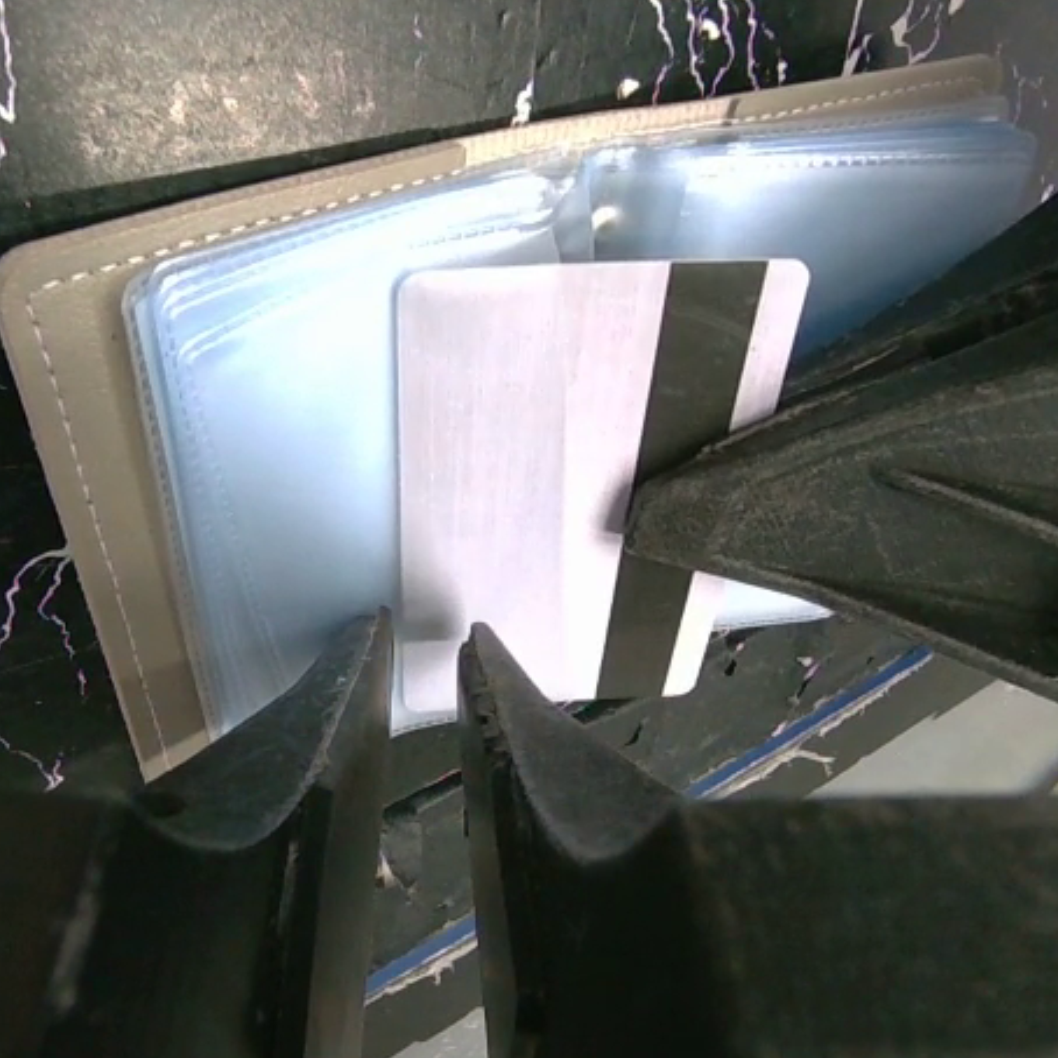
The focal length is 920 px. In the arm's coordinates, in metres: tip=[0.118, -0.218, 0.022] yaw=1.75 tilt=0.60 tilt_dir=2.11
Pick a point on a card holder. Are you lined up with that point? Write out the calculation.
Card holder: pixel (78, 418)
Going straight down, the gripper lands at: (417, 630)
Gap right in the picture ≈ -0.041 m
Gap up in the picture ≈ 0.052 m
Picture right, in the arm's axes = (cos(yaw), sin(yaw)) = (cos(1.75), sin(1.75)) = (-0.178, 0.984)
Picture up, in the arm's axes = (-sin(yaw), cos(yaw)) = (-0.984, -0.178)
Move = gap right · picture right + gap up · picture up = -0.041 · (-0.178, 0.984) + 0.052 · (-0.984, -0.178) = (-0.044, -0.050) m
Goal = tip + move = (0.118, -0.218) + (-0.044, -0.050) = (0.074, -0.268) m
Length of the move = √((-0.044)² + (-0.050)²) = 0.067 m
Lined up (within 0.02 m)? 0.067 ≥ 0.02, so no
